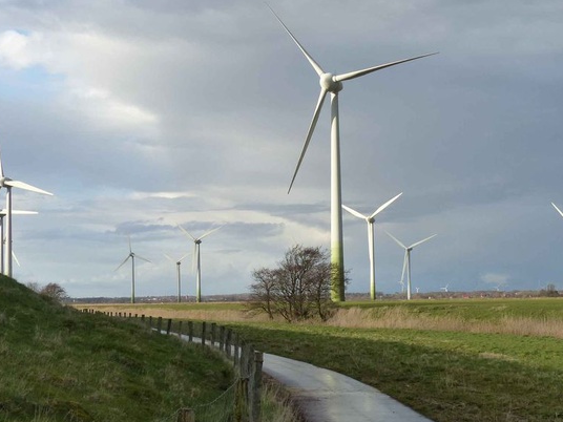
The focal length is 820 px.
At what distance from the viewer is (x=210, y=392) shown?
23.1 metres

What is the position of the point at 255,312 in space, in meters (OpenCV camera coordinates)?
(-2.29, 9.05, 73.47)

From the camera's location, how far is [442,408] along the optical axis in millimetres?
21726

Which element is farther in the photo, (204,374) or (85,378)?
(204,374)

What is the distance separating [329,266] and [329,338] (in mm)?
25715

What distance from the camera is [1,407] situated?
1430cm

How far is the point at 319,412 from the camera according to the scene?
20395 mm

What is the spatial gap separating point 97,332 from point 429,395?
11.9 meters

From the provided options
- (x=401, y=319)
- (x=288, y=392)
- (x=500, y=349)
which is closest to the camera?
(x=288, y=392)

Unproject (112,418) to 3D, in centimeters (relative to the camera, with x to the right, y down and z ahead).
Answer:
(-317, 391, 1560)

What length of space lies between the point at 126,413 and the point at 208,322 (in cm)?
4750

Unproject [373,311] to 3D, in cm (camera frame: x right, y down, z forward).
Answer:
(781, 853, 6965)

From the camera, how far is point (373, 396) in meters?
23.5

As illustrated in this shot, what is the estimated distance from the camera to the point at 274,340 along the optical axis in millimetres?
45651

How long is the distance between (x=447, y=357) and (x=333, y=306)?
3801 cm

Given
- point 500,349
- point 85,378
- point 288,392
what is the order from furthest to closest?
point 500,349 > point 288,392 > point 85,378

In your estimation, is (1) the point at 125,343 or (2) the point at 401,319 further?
(2) the point at 401,319

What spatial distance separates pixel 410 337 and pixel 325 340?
16.8ft

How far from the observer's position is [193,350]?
32338 millimetres

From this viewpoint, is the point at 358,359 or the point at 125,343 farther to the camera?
the point at 358,359

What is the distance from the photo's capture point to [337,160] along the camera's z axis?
7906 cm

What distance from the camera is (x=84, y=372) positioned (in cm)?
2013

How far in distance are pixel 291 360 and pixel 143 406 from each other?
17832mm
